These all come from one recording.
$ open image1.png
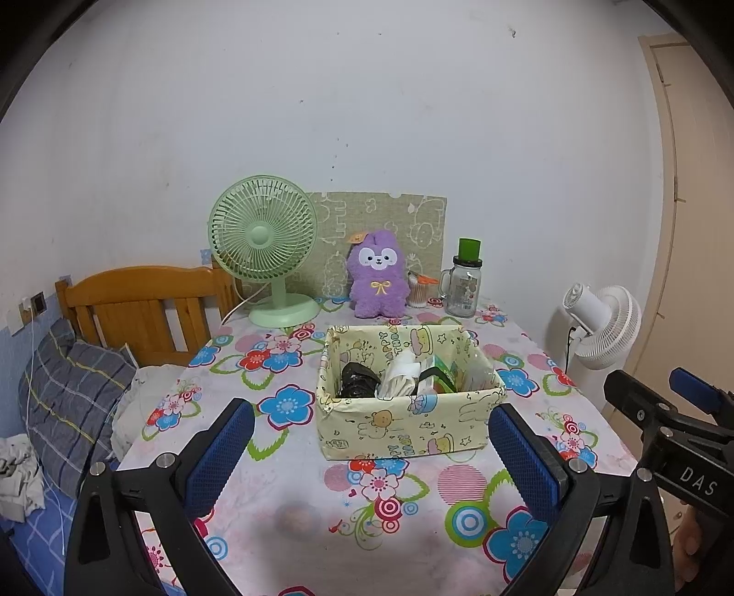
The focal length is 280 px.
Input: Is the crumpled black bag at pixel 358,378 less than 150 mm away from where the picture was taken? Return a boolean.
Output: False
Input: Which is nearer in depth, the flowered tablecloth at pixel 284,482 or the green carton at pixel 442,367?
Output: The flowered tablecloth.
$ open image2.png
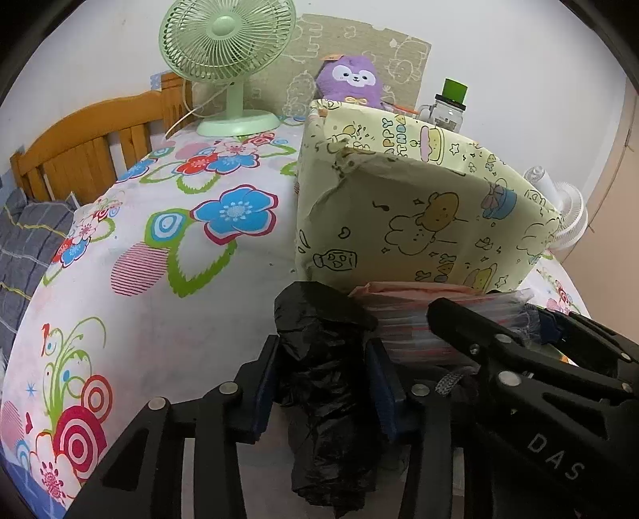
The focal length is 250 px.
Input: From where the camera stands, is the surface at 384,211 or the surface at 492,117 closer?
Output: The surface at 384,211.
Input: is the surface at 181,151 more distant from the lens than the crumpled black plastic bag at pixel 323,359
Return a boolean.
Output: True
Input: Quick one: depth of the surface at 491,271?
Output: 150 mm.
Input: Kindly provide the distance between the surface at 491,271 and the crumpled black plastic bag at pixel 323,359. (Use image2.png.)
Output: 139 mm.
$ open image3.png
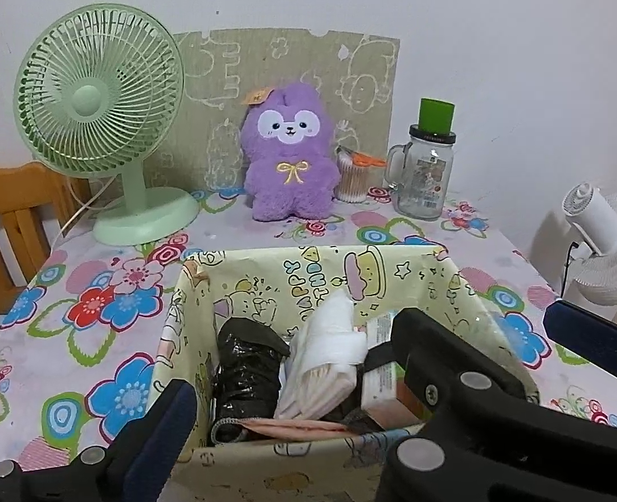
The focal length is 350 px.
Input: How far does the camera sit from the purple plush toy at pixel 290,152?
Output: 480 mm.
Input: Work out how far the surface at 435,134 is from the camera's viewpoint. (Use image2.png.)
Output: 205 mm.
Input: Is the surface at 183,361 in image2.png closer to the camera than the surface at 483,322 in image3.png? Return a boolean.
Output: True
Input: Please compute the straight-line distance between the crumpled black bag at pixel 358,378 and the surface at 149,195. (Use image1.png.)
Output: 811 mm.
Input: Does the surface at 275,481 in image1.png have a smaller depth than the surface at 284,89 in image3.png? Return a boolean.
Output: True
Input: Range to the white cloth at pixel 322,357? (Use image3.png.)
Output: 184 mm.
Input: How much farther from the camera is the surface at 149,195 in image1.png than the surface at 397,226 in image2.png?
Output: 475 mm.
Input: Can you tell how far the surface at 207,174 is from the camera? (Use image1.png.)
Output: 595 mm.
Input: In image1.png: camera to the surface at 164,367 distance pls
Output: 561 mm.
